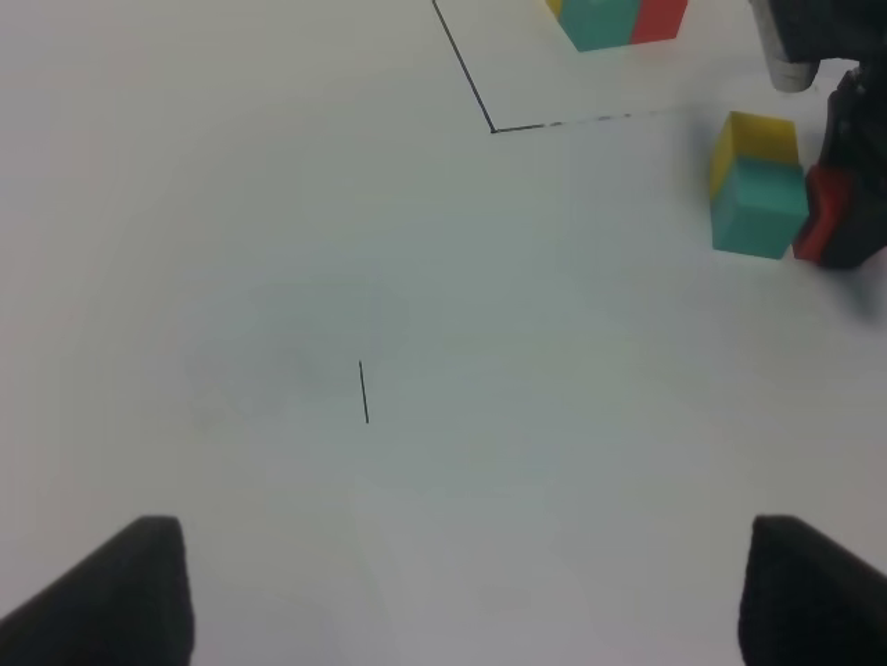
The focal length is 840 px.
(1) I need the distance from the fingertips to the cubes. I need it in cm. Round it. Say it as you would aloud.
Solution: Thirty-nine centimetres
